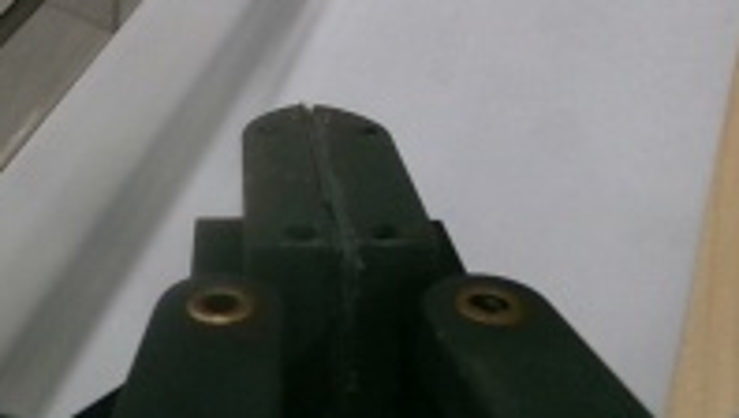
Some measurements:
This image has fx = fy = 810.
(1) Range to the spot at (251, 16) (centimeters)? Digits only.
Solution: 19
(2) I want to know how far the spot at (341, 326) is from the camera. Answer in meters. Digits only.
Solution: 0.08
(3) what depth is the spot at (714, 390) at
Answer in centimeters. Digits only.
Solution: 17
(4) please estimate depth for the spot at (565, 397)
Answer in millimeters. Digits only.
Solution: 65
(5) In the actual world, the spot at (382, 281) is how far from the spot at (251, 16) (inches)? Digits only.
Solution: 5
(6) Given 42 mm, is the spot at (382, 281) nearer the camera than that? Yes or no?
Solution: no
